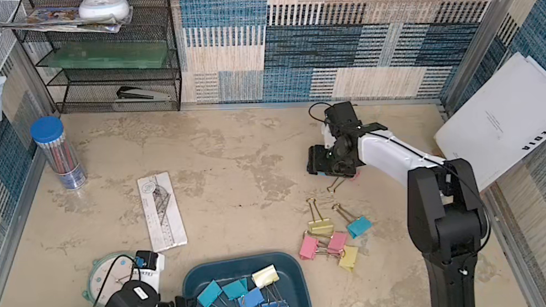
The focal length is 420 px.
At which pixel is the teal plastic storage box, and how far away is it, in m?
(235, 299), 0.856 m
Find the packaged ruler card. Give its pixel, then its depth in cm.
(167, 230), 97.2 cm
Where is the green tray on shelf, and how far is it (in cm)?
(141, 53), 107.9 cm
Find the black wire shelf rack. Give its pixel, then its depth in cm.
(95, 49), 102.4 cm
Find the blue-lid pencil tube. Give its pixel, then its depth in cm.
(49, 133), 91.5 cm
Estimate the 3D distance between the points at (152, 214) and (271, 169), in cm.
32.3
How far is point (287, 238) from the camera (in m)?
0.959
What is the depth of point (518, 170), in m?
0.987
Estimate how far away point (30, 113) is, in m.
1.167
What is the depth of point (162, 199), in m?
1.028
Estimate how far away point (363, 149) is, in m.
0.777
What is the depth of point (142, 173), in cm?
108.4
